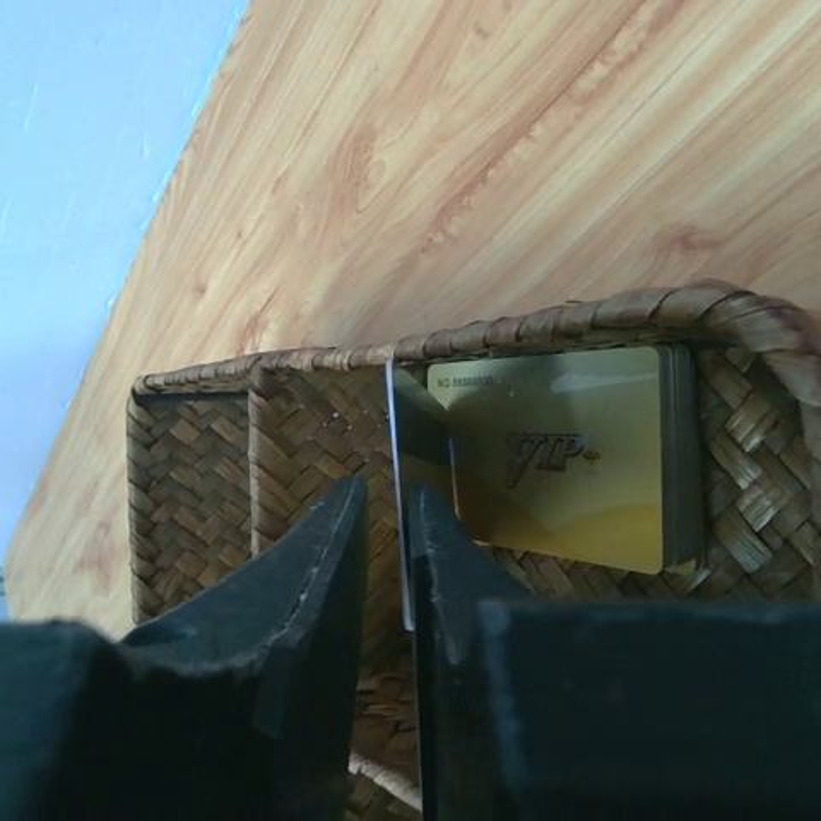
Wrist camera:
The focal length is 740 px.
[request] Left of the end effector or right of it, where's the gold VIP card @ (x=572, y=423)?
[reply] Right, I think.
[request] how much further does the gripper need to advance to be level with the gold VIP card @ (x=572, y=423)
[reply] Around 3.7 centimeters to go.
